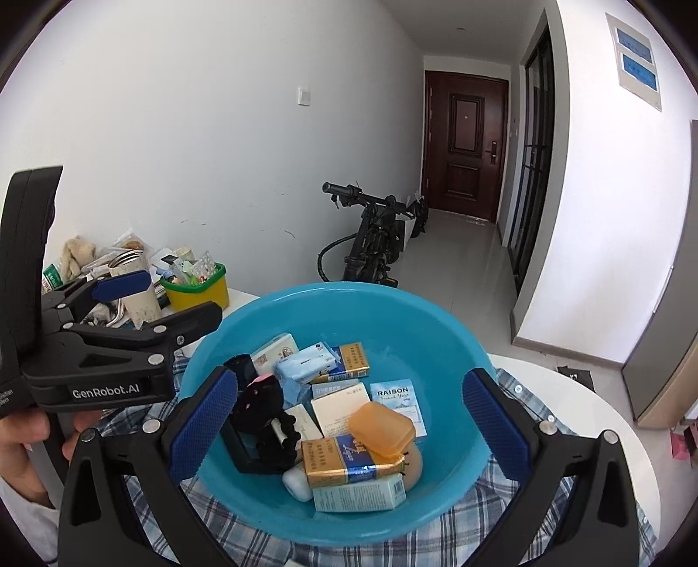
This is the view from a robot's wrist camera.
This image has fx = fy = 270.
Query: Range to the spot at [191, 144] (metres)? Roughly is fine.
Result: Around 0.65 m
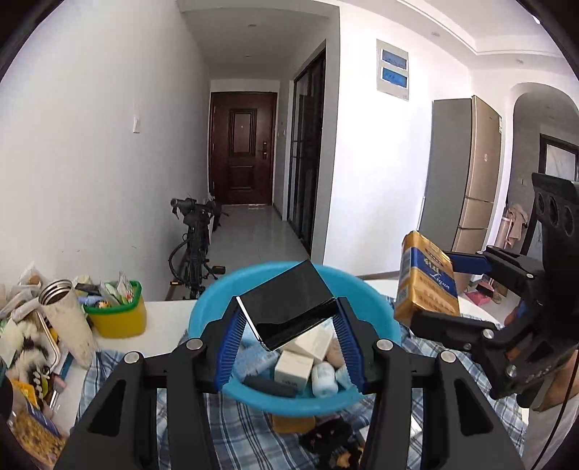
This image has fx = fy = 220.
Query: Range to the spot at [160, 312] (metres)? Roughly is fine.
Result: Around 0.45 m
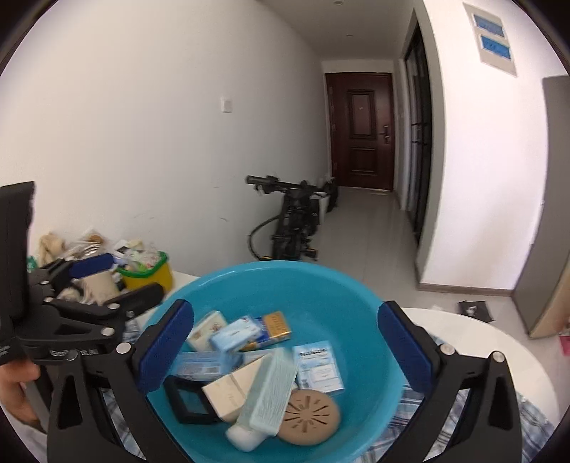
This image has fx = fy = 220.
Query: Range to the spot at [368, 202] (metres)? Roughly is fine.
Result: Around 3.25 m
